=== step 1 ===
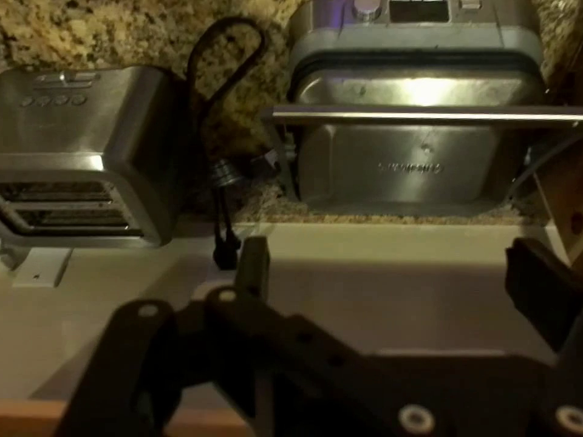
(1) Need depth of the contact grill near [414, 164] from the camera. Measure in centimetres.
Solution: 53.7 cm
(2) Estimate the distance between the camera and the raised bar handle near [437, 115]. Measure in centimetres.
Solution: 42.0 cm
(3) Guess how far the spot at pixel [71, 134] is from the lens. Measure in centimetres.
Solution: 54.7 cm
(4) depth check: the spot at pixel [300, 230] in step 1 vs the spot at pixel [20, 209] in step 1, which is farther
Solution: the spot at pixel [300, 230] in step 1
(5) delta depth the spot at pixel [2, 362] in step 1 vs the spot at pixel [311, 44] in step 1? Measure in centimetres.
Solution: 11.8 cm
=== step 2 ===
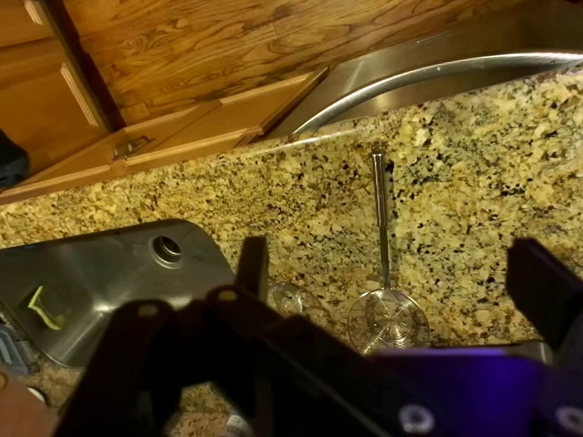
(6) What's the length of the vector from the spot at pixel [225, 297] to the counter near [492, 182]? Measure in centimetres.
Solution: 58.8 cm
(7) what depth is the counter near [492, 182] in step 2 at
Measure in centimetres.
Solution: 61.6 cm
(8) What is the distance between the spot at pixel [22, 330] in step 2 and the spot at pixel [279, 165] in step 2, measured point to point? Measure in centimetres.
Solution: 98.0 cm
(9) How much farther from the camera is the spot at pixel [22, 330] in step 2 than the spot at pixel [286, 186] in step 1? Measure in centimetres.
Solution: 60.4 cm
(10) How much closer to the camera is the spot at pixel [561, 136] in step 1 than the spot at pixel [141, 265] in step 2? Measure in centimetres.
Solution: 87.4 cm
